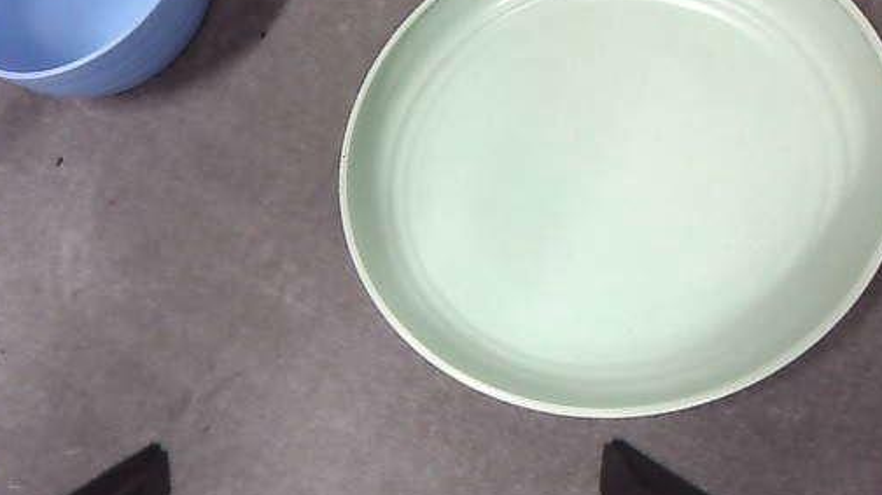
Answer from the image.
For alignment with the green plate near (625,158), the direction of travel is right.
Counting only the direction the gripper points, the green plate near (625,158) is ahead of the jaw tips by 20.6 cm.
